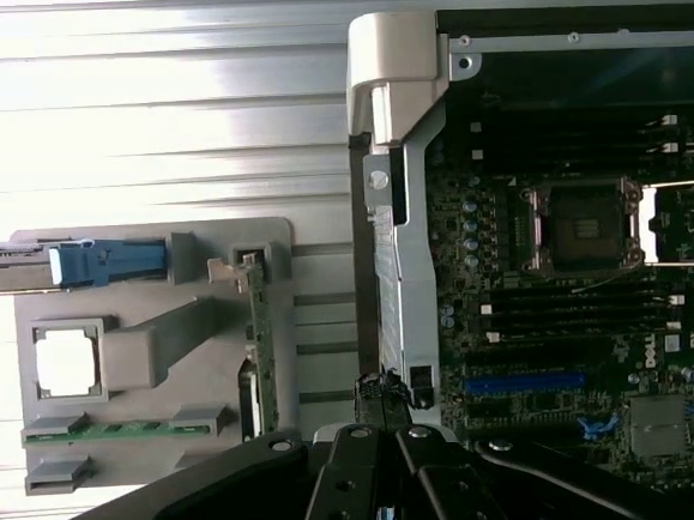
Question: Tell me the distance between the camera and the gpu located at (258, 348). I need it in cm.
Answer: 29.7

Question: what's the real distance the gpu located at (258, 348) to pixel (150, 440)
I need it in cm.
Answer: 15.5

Question: From this vantage point, how far off is pixel (150, 440) in cm?
Answer: 37.7

